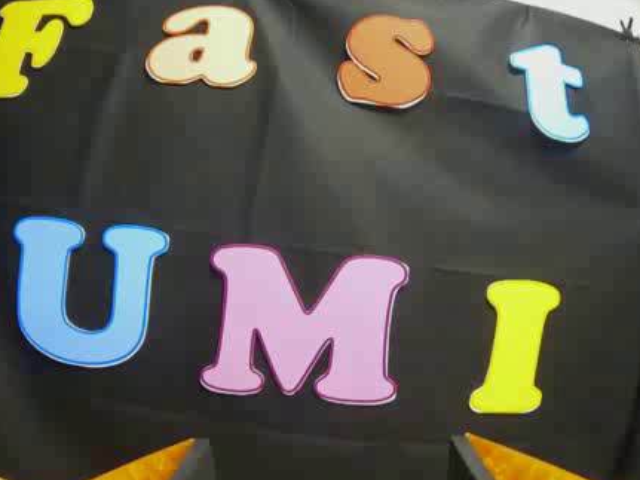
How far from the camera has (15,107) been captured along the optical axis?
32.96 inches

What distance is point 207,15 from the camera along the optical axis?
3.170 feet

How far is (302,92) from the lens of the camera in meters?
0.940

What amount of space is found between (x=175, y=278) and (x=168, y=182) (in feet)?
0.700

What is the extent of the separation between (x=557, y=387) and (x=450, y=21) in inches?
38.24

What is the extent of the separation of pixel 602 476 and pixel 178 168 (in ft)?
3.968

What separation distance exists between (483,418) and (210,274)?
62.2 cm

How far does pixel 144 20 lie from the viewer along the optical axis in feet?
3.073

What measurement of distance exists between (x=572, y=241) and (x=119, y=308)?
929 millimetres

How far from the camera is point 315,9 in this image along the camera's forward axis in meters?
0.992

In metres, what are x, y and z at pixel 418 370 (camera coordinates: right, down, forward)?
(0.184, 0.281, 0.859)

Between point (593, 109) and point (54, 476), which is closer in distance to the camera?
point (54, 476)

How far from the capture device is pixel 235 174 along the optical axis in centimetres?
90.6

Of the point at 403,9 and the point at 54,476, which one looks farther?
the point at 403,9

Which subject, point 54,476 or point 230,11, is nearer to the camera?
point 54,476

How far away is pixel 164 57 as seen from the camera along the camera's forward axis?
93.7cm

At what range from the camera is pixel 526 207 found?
3.014 ft

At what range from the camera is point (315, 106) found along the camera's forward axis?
0.936 metres

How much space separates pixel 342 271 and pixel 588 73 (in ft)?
2.736

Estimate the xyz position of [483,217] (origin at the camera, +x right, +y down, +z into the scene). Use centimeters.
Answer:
(32.5, -4.9, 91.0)

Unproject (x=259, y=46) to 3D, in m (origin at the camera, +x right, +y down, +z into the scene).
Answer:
(-0.135, -0.477, 0.959)
